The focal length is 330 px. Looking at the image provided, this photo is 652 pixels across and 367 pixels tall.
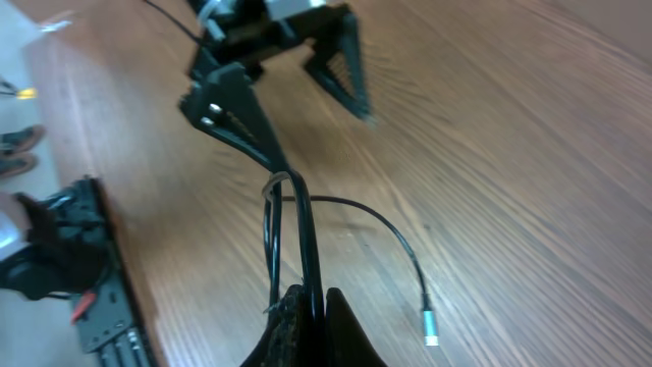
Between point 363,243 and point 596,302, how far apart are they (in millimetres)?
256

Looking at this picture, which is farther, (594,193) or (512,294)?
(594,193)

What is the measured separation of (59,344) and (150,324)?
1.291 m

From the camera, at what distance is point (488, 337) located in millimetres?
354

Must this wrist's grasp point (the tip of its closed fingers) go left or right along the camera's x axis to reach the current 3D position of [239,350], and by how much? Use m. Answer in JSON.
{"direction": "left", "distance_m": 0.099}

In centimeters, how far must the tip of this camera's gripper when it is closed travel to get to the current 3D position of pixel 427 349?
32.5

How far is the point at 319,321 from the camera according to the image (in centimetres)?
7.7

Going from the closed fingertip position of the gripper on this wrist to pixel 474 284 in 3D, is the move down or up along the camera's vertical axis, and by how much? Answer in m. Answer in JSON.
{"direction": "down", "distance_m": 0.083}

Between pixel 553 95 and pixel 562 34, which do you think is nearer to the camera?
pixel 553 95

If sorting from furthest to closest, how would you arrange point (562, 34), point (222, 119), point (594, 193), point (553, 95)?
point (562, 34)
point (553, 95)
point (594, 193)
point (222, 119)

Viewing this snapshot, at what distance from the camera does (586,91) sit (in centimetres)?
43.8

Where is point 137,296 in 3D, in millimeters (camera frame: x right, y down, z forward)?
(-249, 153, 439)

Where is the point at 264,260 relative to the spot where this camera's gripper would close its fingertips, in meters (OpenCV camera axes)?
(-0.076, 0.066, 0.332)

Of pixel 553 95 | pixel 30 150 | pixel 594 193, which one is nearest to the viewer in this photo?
pixel 594 193

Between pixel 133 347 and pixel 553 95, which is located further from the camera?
pixel 553 95

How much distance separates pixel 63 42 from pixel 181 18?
258mm

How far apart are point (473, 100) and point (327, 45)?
283mm

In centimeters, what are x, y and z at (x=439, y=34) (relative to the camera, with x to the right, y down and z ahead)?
(18.2, -23.0, 51.2)

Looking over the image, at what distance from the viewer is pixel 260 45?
0.231 metres

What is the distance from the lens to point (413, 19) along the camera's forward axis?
1.742ft

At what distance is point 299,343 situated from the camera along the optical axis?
0.206 ft

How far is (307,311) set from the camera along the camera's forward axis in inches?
3.04

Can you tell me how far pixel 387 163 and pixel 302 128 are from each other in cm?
13.7

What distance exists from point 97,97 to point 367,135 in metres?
0.491

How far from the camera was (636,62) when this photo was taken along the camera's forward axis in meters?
0.441

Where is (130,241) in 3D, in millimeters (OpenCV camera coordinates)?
(-276, 85, 471)

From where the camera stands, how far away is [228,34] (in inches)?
8.02
